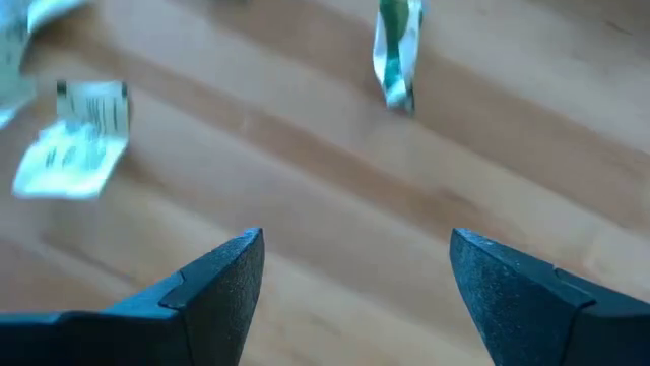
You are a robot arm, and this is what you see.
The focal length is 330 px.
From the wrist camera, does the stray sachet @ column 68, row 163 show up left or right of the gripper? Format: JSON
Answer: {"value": "left"}
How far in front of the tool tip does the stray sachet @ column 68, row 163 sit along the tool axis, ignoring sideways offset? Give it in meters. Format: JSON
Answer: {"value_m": 0.042}
